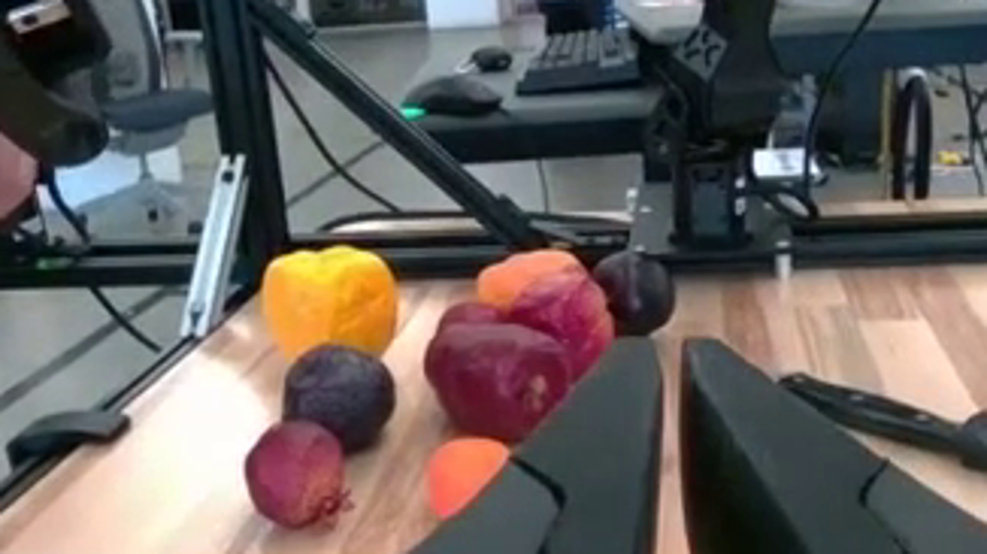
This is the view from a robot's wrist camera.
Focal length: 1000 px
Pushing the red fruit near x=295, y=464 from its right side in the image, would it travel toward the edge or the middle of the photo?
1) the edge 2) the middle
1
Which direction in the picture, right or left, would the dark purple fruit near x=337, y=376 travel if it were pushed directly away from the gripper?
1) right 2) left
2
